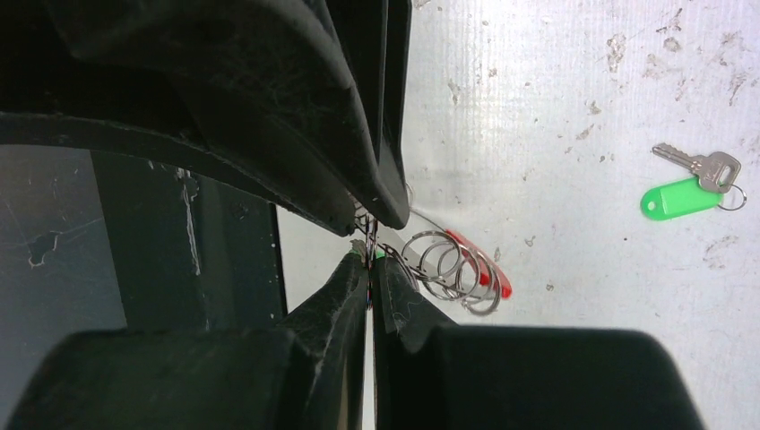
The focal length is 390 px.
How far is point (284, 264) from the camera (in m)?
0.290
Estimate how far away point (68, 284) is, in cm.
31.3
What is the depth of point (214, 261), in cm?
29.5
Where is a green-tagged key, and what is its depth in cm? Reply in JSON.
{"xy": [677, 199], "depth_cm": 25.0}
